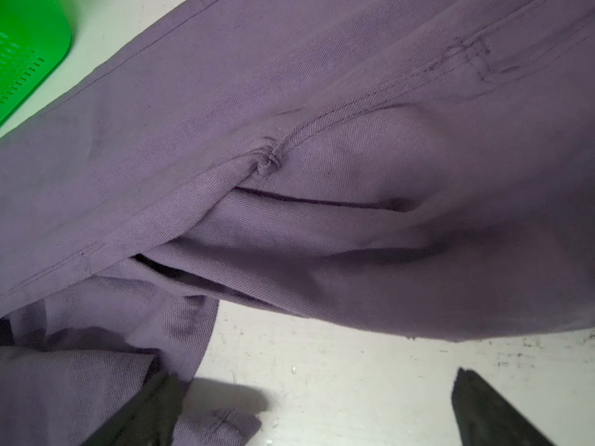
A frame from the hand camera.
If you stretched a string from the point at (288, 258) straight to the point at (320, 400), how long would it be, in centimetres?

8.5 cm

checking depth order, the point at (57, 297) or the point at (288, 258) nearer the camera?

the point at (288, 258)

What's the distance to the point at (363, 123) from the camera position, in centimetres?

17.7 cm

